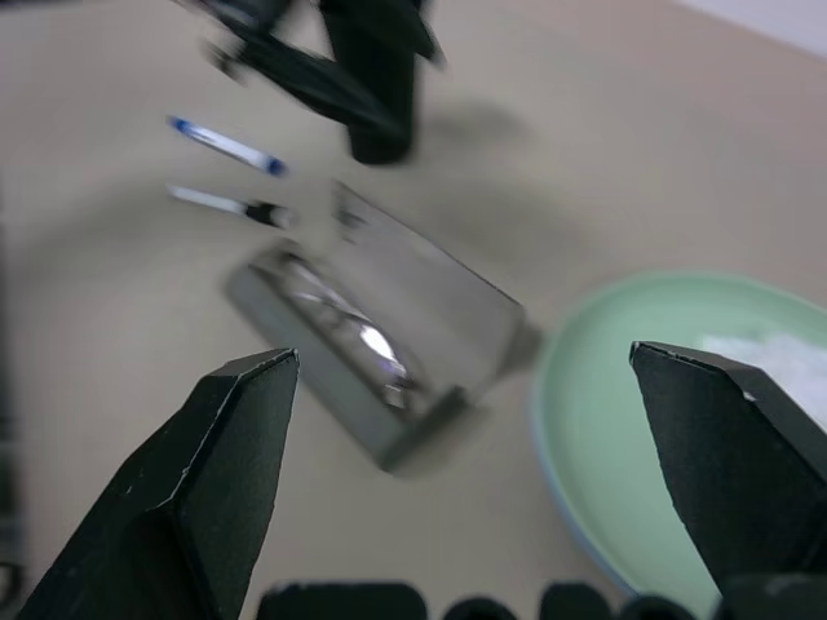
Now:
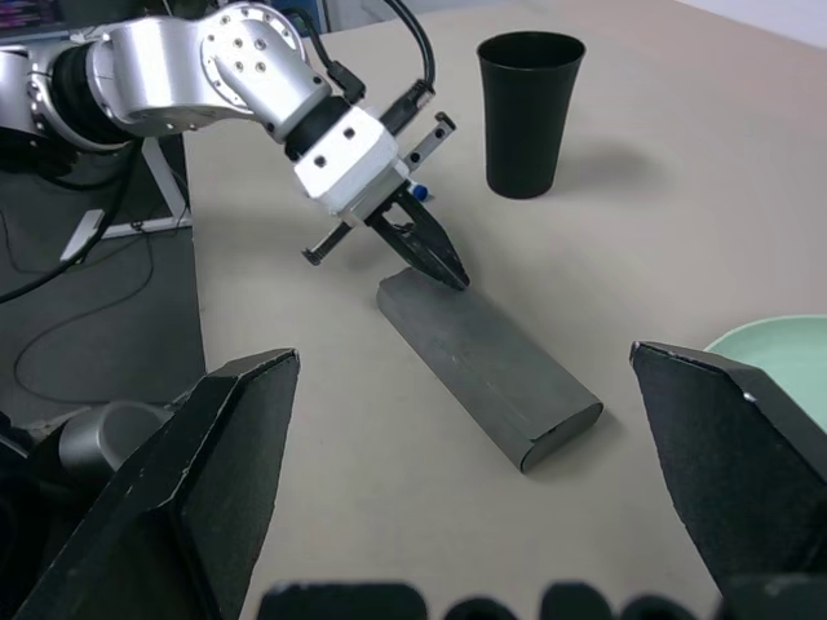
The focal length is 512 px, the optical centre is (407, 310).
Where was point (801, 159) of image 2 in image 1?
[645, 110]
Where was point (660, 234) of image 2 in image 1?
[523, 190]
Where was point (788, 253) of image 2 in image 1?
[639, 201]
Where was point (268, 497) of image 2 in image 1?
on the gripper
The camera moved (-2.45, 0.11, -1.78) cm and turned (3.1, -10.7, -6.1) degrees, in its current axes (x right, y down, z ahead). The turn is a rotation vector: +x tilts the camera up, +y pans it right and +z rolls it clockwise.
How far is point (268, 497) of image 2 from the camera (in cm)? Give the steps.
Same point in image 1: it moves with the camera, so can't triangulate
Depth ≈ 8.5 cm
